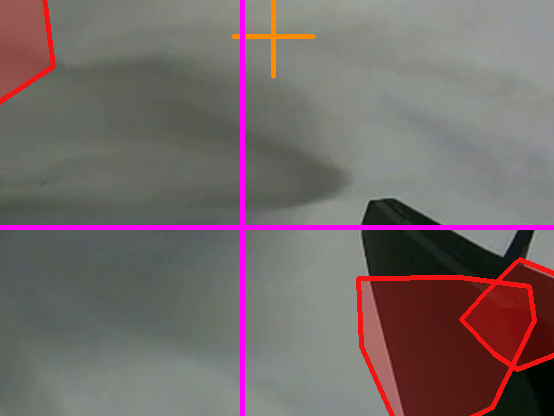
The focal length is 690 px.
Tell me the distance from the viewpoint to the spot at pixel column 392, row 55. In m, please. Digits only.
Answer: 0.169
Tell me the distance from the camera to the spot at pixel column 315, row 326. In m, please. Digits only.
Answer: 0.193
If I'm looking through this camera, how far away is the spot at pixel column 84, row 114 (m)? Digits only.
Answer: 0.146
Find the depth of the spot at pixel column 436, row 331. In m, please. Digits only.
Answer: 0.114
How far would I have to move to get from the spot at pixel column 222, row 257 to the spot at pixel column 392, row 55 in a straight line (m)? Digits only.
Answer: 0.064
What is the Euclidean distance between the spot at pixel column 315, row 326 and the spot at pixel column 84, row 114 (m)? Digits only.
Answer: 0.087
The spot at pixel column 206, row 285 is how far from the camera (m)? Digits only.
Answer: 0.175
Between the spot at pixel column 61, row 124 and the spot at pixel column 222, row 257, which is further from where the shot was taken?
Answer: spot at pixel column 222, row 257
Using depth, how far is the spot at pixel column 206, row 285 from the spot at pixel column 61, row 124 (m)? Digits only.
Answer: 0.056
